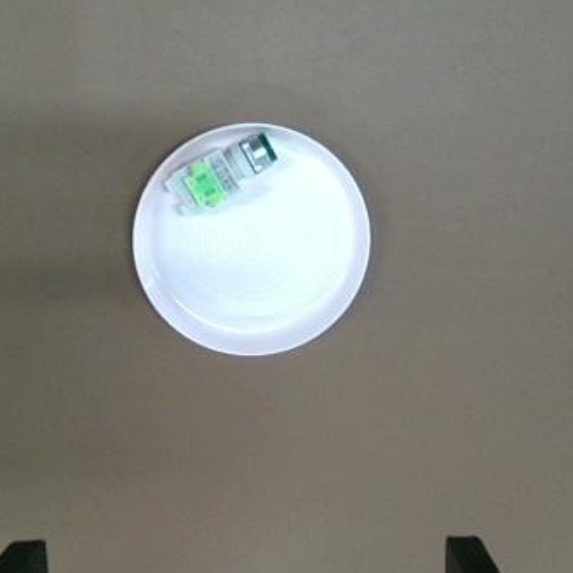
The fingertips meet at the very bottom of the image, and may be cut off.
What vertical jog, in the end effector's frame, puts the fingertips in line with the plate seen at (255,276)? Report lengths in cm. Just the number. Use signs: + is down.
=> -3.9
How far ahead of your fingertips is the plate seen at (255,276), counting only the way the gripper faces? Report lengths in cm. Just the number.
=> 39.0
